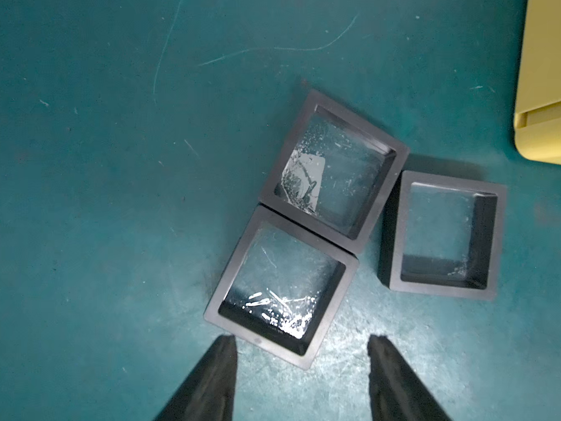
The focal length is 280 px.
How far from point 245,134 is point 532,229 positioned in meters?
0.203

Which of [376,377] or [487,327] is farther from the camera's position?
[487,327]

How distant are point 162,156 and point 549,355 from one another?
0.288 m

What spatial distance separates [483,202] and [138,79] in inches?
8.94

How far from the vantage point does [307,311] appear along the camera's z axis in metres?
0.180

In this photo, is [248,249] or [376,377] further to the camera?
[248,249]

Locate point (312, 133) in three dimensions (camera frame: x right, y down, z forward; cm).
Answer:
(2.1, -4.6, 17.3)

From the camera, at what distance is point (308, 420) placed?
18.7 centimetres

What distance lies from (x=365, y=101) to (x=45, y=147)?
0.642ft

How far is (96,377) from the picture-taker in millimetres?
185

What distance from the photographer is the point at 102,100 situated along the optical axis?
0.571 feet

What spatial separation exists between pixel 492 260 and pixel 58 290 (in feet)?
0.865

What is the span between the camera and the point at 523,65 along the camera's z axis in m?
0.166

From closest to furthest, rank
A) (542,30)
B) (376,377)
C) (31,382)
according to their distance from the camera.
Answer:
(376,377), (542,30), (31,382)

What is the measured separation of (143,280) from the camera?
181 millimetres

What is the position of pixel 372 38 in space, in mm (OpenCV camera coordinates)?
(59, -104, 170)

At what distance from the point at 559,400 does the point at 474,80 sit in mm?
217

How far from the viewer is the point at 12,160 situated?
17.7cm

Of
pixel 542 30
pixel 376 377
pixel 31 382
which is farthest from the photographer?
pixel 31 382

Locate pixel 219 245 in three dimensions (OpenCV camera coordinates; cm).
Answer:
(-3.7, 2.0, 18.0)

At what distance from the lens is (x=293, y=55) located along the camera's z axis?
6.75 inches

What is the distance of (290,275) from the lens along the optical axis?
180 mm

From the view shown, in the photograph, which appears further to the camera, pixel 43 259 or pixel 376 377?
pixel 43 259
